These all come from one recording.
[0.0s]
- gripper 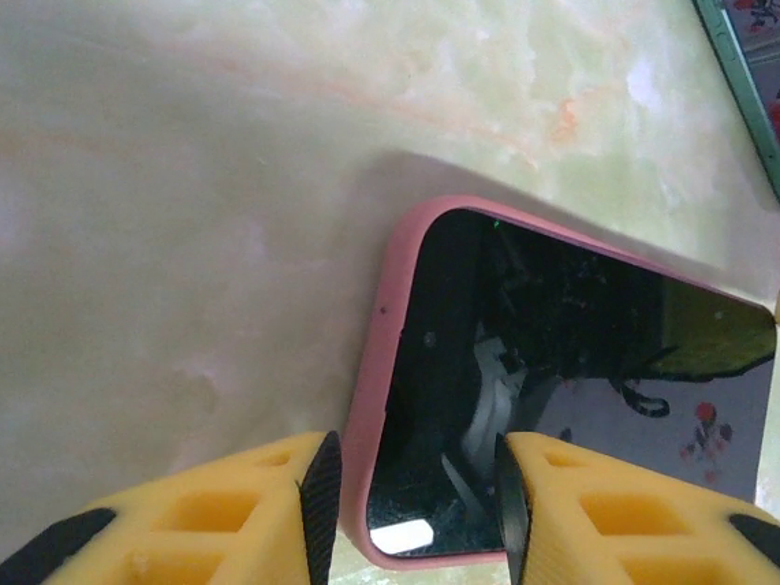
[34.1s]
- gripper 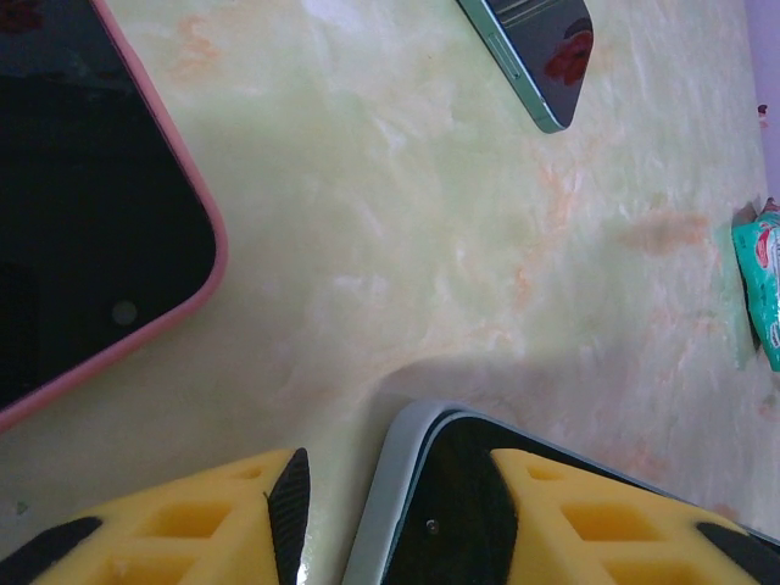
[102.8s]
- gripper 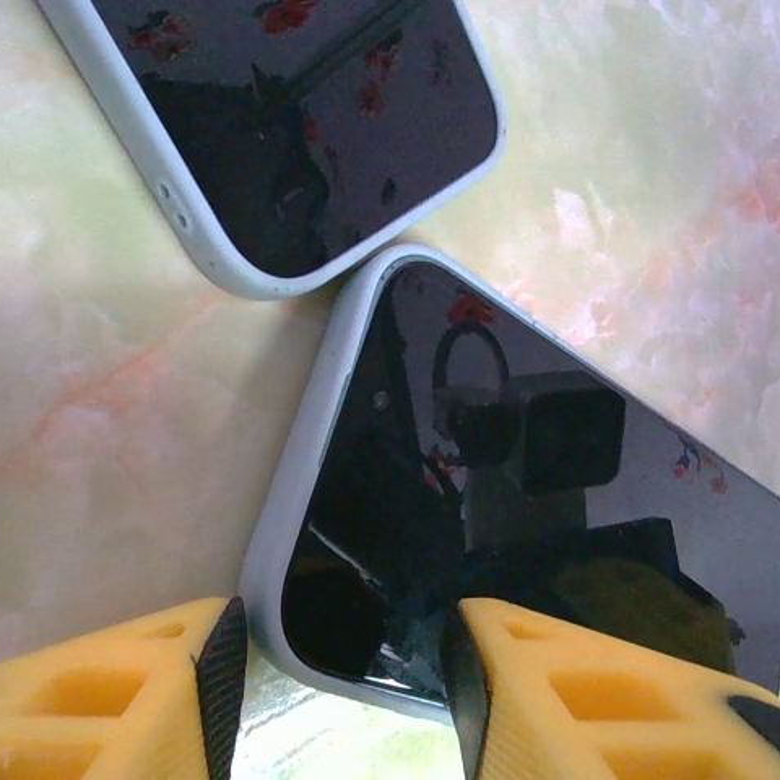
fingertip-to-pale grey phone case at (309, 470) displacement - Left: 0.6 cm; up: 1.5 cm; forward: 0.9 cm.
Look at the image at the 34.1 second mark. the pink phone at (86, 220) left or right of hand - Left.
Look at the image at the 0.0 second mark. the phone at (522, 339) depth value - 11.8 cm.
